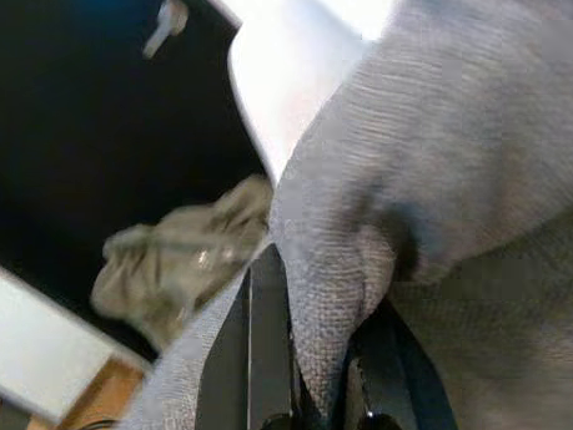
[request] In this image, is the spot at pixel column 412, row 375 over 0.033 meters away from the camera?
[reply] Yes
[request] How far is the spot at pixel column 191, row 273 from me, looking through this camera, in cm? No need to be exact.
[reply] 117
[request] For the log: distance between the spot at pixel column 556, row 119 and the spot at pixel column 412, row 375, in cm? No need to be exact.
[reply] 4
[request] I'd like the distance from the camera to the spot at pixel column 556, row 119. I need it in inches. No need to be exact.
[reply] 3
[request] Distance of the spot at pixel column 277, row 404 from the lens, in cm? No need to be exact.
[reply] 7
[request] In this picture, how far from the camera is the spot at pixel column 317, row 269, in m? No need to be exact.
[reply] 0.08
